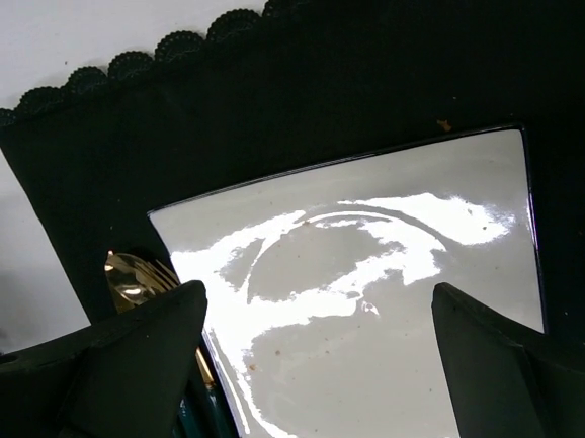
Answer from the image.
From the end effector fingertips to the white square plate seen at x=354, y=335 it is 4.5 inches.
